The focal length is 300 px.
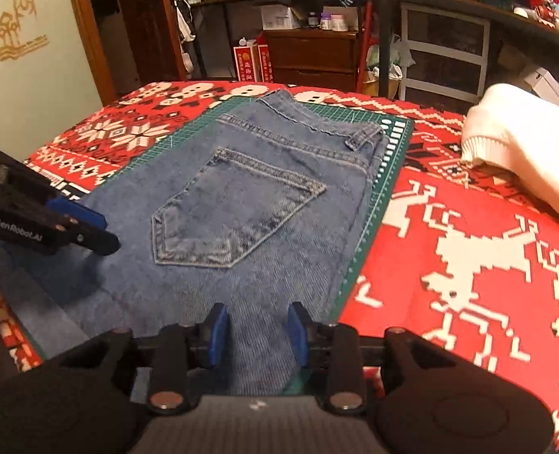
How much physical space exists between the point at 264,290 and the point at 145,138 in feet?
1.10

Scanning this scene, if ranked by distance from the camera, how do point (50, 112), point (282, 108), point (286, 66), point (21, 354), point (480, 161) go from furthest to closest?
point (286, 66) → point (50, 112) → point (282, 108) → point (480, 161) → point (21, 354)

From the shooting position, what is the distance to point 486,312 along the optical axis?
16.3 centimetres

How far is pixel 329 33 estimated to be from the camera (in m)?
1.23

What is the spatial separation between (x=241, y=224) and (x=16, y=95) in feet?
4.62

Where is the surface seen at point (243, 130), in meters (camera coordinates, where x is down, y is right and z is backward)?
(-0.103, -0.037, -0.312)

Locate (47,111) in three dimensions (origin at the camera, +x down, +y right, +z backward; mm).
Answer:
(-556, -1063, -1040)

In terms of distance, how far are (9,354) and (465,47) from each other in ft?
5.87

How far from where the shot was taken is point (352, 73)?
131.7cm

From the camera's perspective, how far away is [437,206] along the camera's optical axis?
0.24m

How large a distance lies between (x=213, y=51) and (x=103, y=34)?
120.0 centimetres

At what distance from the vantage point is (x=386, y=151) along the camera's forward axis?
316 millimetres

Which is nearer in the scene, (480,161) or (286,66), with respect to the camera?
(480,161)

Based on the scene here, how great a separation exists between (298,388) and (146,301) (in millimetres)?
113

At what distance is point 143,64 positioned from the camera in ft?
7.07

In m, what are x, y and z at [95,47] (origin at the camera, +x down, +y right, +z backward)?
(-0.900, -0.883, -1.109)

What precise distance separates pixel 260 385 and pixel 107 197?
23.8 centimetres

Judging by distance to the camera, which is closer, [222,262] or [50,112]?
[222,262]

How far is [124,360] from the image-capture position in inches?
2.64

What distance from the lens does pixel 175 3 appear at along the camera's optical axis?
131.8 cm

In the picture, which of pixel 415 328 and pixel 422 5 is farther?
pixel 422 5

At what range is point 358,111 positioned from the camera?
1.328ft

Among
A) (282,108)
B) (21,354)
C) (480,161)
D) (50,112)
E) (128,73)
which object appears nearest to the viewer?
(21,354)
